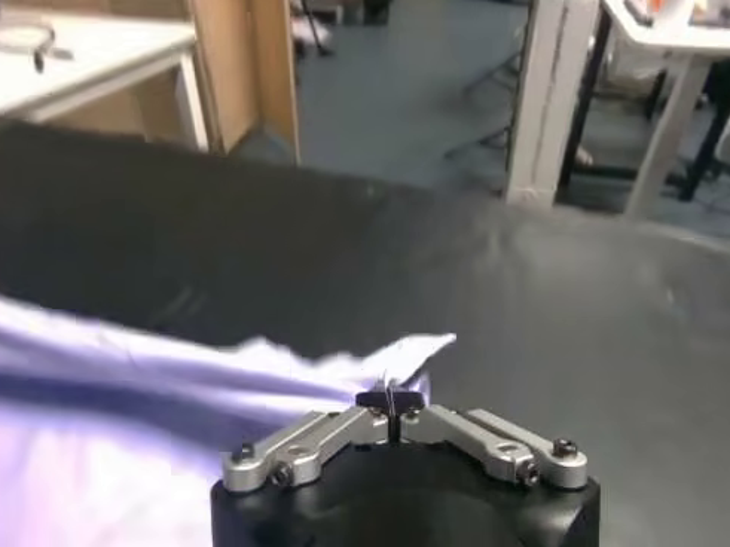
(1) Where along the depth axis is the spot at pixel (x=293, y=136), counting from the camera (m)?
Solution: 2.26 metres
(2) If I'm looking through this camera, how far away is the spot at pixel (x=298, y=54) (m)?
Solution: 3.81 metres
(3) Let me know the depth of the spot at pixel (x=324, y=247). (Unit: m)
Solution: 0.44 metres
